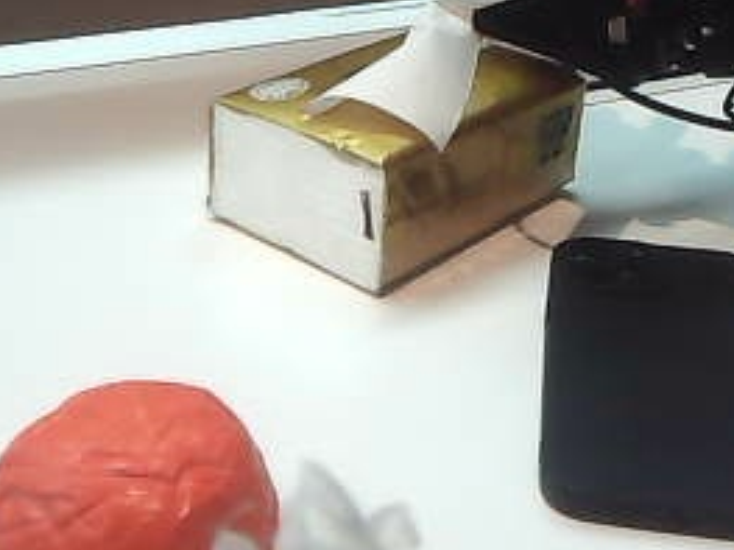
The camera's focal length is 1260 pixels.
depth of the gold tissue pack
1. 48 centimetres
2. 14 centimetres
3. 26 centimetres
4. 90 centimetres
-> 1.
